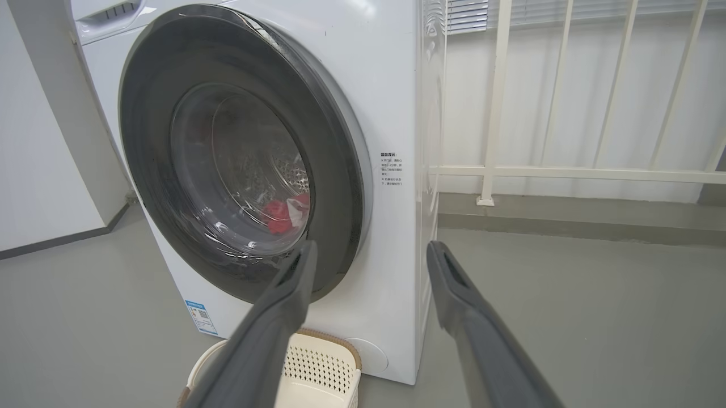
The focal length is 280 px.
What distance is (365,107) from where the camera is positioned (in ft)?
1.226

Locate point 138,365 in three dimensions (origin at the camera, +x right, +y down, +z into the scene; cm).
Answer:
(-61.4, 38.0, 74.2)

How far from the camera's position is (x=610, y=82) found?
41.62 inches

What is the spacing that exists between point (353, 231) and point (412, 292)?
16.8 cm

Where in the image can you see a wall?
[39, 142]

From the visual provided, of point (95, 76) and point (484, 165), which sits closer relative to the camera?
point (95, 76)

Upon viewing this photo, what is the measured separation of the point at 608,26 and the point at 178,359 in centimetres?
184.1

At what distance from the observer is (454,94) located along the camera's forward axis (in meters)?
1.252

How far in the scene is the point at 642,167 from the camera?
1.123m

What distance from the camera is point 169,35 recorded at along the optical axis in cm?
36.9

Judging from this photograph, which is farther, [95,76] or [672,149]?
[672,149]

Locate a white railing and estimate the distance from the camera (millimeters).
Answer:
[499, 114], 1142 millimeters

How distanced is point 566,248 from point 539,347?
563 millimetres

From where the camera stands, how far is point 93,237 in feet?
5.311

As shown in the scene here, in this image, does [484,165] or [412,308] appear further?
[484,165]

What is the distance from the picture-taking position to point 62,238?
1532 millimetres

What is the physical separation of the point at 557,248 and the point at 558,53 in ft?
2.571

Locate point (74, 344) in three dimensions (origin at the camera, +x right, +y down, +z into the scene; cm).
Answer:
(-90.8, 37.0, 83.1)

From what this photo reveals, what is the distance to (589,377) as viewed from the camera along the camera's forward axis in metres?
0.599
